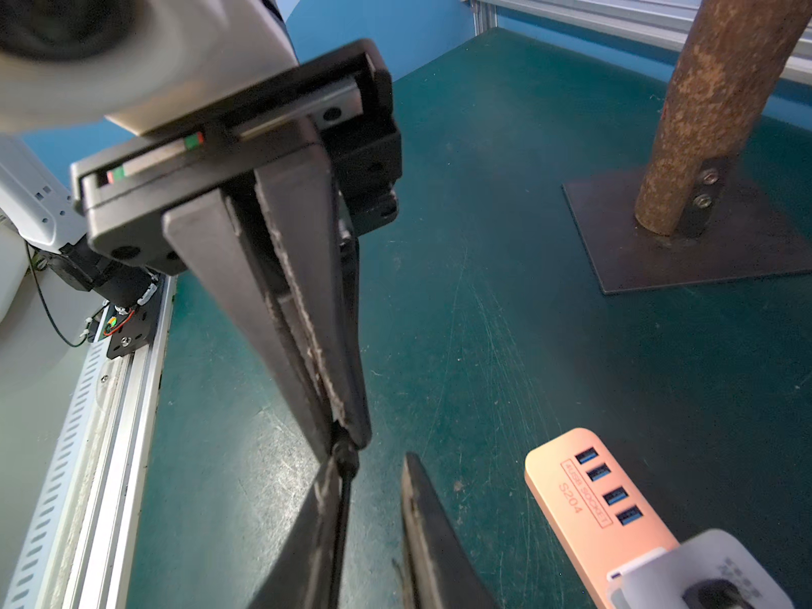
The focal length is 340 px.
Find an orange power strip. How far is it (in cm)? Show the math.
Location: (611, 531)
Endpoints: (559, 539), (633, 484)
Size in pixels = sqrt((633 - 559)^2 + (539 - 484)^2) = 92 px
Real size: about 5.3 cm
Depth = focal length * real size / size in pixels = 340 * 5.3 / 92 = 19.6 cm
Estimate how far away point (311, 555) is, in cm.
6.7
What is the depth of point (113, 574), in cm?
30.2
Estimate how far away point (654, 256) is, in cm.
30.1
